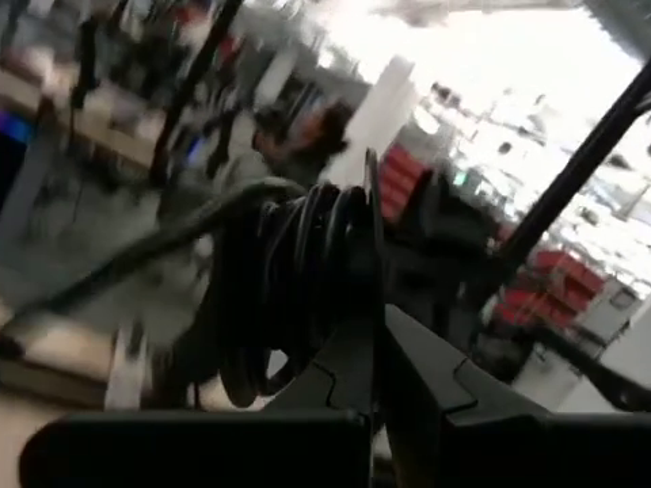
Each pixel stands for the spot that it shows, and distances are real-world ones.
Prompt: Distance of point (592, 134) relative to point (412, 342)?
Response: 74.3cm or so.

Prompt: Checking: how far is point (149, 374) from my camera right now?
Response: Approximately 74.3cm.

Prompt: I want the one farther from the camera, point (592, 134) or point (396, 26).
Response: It's point (396, 26).

